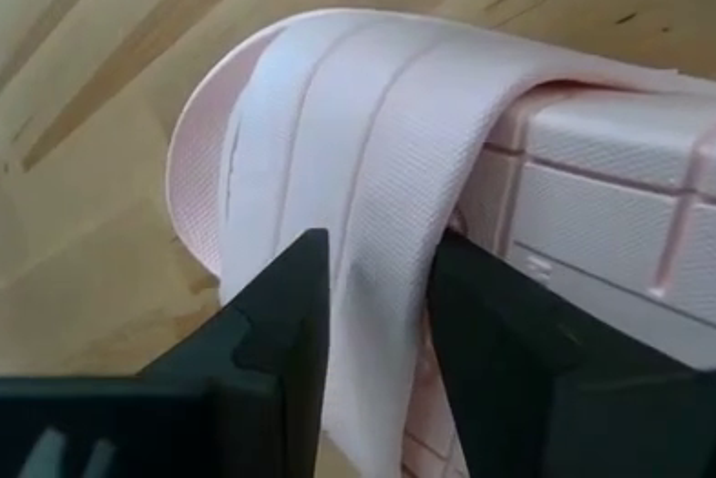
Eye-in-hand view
* **the pink slide horizontal side vs hand:** right
* **required vertical TCP shift to the pink slide, wrist frame (centimetres):** up by 1.9
